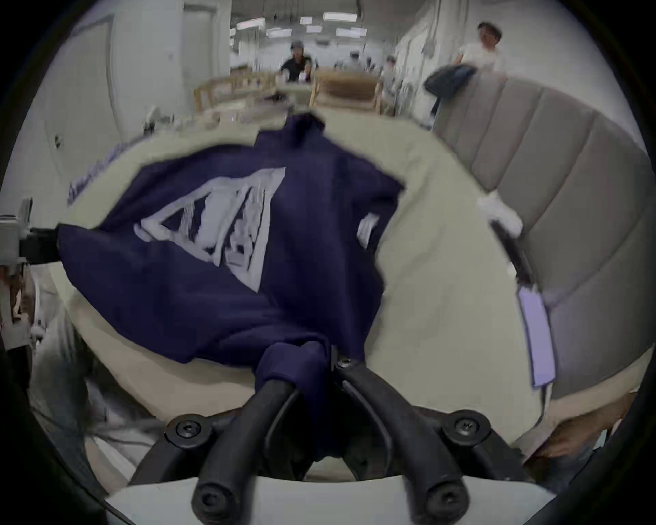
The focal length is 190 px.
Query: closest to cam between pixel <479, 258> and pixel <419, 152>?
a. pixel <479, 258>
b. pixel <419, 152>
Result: a
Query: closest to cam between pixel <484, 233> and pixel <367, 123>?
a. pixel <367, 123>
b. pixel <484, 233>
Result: b
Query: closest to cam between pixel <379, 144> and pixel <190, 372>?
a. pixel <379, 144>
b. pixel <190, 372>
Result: b
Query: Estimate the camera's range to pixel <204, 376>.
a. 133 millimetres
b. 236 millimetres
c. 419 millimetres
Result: a
